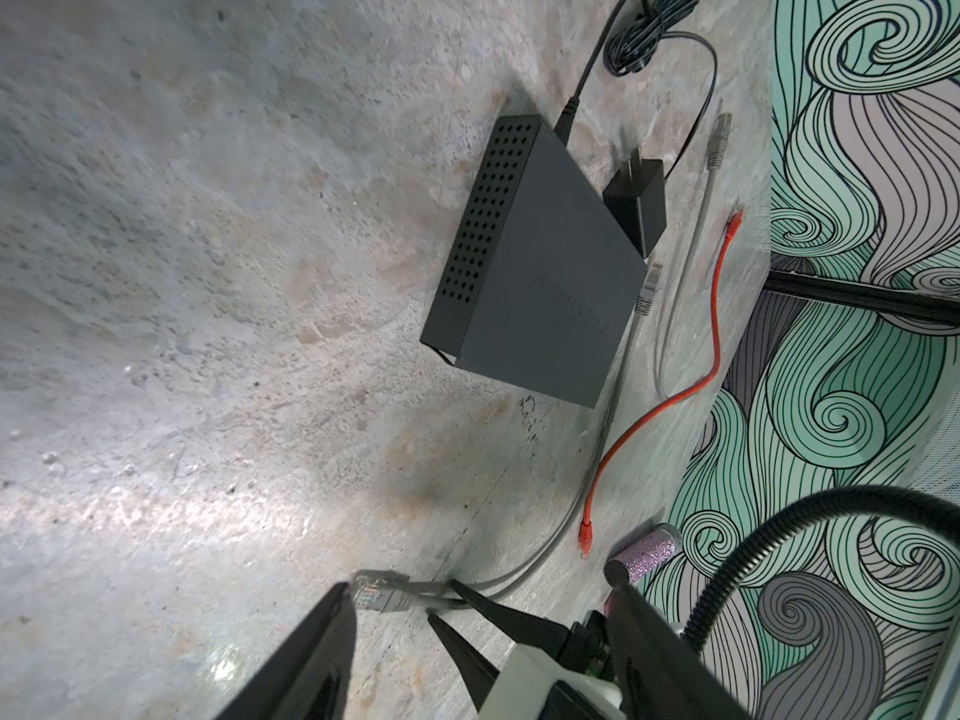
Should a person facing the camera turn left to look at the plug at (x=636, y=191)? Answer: Yes.
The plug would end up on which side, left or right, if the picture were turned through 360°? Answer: Right.
